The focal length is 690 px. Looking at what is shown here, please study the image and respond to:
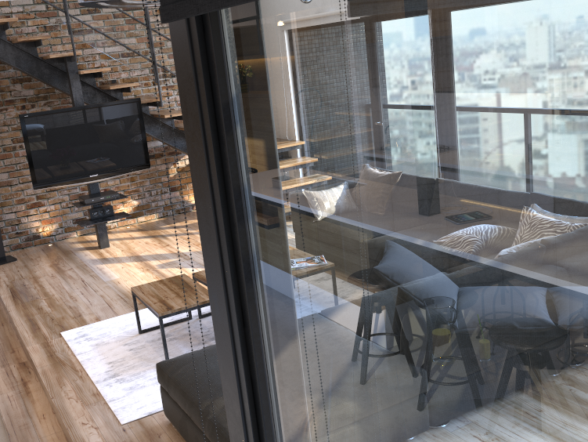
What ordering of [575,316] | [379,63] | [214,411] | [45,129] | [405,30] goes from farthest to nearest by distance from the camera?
[45,129] → [214,411] → [379,63] → [405,30] → [575,316]

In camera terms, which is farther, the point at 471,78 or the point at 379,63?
the point at 379,63

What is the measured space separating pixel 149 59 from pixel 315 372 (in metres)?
6.33

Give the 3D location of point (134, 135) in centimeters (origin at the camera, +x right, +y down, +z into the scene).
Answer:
(-166, -88, 717)

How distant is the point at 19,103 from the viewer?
7457mm

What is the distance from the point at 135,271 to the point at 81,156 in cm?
140

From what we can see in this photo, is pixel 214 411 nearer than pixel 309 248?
No

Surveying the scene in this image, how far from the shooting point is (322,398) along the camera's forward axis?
1.23 meters

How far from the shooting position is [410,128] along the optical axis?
0.86 metres

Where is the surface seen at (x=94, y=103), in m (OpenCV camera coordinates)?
(-2.14, -1.25, 7.39)

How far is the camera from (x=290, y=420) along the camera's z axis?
4.53 feet

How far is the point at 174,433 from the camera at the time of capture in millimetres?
3583

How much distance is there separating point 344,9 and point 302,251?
0.42 metres

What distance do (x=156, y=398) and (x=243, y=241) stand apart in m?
2.86

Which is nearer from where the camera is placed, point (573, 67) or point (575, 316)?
point (573, 67)

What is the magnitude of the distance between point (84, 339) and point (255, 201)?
3995mm

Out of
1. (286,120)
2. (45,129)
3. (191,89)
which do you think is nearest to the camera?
(286,120)

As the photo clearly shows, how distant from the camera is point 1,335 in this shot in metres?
5.50

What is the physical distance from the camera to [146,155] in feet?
23.9

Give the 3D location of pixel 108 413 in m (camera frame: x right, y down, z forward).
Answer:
(-1.03, 1.07, 3.87)

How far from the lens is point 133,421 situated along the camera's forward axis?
375cm

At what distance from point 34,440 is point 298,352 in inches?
123

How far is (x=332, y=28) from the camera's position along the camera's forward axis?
3.14 ft
